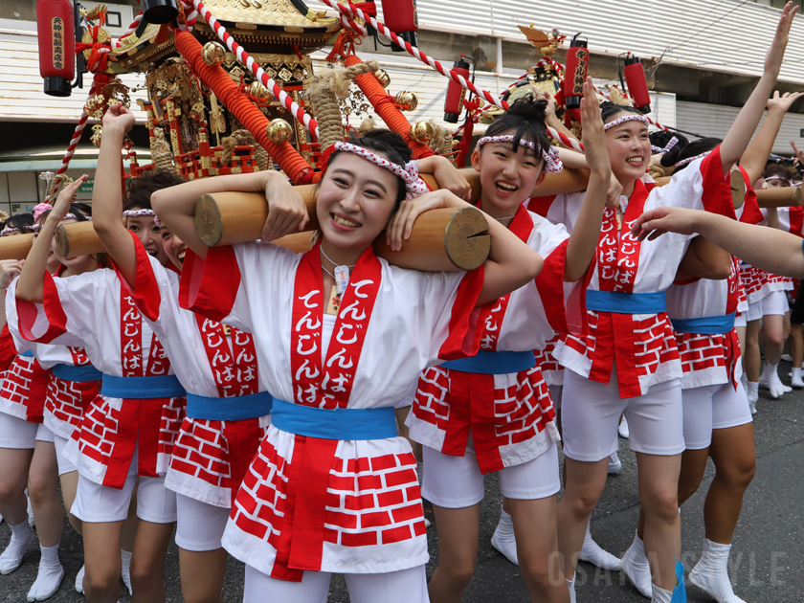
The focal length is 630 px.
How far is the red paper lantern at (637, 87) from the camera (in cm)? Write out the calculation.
Edges: (631, 54), (642, 113)
Physical size ≈ 39.4 cm
Size in pixels = √((642 − 631)² + (113 − 54)²) = 60 px
Depth = focal length × physical size / size in pixels = 630 × 39.4 / 60 = 413.7 cm
